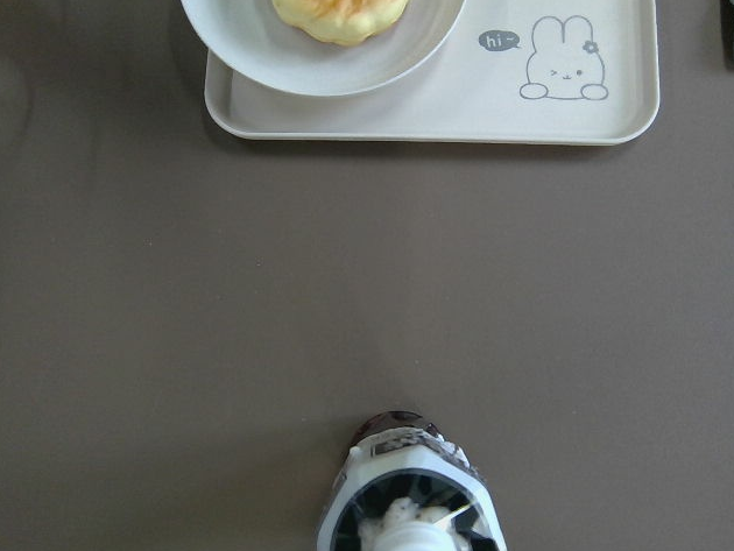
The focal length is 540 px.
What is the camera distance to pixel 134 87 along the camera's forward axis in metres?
0.391

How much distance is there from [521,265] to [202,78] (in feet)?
0.860

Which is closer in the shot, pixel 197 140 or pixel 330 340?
pixel 330 340

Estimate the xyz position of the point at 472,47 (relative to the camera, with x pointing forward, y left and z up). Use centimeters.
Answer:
(38.1, -7.5, 16.2)

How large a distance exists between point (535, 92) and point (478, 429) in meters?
0.232

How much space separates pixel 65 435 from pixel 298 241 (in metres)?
0.200

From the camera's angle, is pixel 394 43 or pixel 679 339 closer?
pixel 679 339

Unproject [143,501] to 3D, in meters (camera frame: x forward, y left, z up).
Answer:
(0.348, 0.144, -0.146)

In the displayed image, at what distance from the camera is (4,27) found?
1.328ft

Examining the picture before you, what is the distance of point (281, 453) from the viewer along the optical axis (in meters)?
0.348

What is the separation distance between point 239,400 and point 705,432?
0.972 ft

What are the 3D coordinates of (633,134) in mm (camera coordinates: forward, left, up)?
(358, -177, 94)

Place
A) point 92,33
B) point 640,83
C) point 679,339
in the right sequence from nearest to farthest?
1. point 679,339
2. point 640,83
3. point 92,33

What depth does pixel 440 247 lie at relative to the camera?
362mm

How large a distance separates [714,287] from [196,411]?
13.68 inches

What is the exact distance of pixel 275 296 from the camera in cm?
36.3

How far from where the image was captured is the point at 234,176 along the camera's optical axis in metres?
0.377

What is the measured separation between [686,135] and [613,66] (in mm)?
68

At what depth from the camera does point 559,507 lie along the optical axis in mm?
334

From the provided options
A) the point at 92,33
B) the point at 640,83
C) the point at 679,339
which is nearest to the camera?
the point at 679,339

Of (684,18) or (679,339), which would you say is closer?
(679,339)

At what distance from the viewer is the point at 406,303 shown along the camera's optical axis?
358 millimetres

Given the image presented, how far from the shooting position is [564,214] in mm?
361
